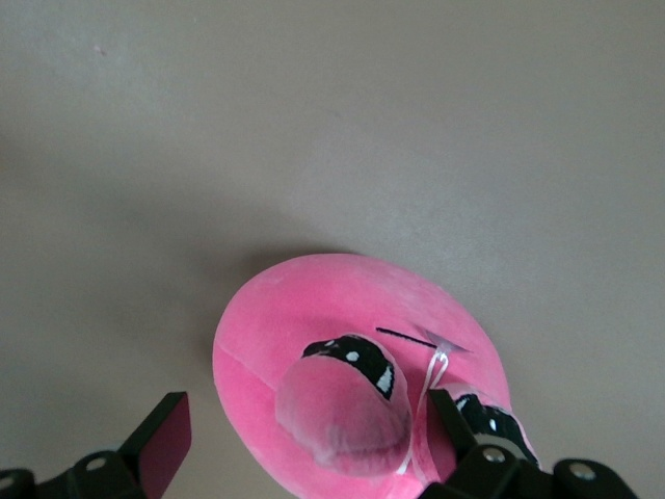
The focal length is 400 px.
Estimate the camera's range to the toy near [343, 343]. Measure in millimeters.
The depth is 167mm.

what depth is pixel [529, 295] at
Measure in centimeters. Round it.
31cm from the camera.

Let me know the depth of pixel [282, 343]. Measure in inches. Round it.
Roughly 8in.

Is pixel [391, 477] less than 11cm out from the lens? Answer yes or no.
no

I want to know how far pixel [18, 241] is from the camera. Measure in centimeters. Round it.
31cm or so.

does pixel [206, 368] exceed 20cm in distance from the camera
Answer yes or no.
yes

